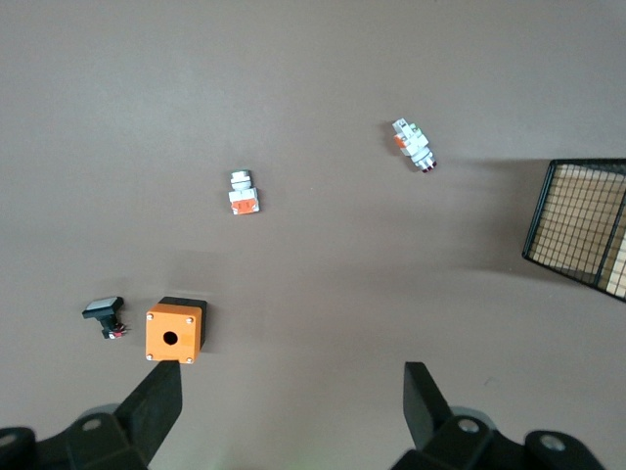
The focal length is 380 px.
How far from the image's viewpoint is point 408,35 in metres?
0.534

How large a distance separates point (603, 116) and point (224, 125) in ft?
1.845

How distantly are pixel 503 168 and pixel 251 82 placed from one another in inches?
15.60

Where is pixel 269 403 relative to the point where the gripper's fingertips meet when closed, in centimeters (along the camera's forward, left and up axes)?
(48.2, 6.9, -21.9)

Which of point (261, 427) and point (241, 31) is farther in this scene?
point (261, 427)

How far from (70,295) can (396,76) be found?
0.605m

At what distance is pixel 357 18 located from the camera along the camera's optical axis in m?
0.528

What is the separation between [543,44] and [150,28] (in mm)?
559

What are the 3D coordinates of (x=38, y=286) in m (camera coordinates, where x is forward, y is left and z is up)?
(0.597, 0.441, -0.075)

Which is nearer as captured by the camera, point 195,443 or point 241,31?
point 241,31

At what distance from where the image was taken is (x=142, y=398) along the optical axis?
0.396ft

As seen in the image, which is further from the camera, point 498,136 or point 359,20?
point 498,136

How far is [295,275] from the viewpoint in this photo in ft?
1.974

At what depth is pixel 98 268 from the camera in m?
0.594

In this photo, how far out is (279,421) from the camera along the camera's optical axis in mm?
654

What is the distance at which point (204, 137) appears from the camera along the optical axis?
21.91 inches

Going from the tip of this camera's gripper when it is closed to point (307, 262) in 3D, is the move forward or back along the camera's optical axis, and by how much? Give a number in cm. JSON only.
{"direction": "forward", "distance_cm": 43.3}

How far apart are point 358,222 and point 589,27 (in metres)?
0.428

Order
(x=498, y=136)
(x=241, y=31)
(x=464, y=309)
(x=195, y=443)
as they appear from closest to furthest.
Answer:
(x=241, y=31)
(x=498, y=136)
(x=464, y=309)
(x=195, y=443)

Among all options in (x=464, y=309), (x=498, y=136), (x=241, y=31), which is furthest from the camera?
(x=464, y=309)

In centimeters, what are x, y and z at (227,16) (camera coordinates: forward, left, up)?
(52.4, 12.4, 31.1)

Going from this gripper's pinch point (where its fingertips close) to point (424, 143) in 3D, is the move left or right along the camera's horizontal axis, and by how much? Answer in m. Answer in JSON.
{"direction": "right", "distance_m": 0.163}

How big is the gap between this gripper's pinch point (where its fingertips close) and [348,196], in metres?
0.437

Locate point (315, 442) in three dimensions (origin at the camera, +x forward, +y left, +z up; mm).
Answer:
(663, 1, -357)

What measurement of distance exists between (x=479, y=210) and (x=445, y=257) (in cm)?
8.9

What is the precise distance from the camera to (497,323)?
2.046 ft

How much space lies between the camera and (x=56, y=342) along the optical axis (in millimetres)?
617
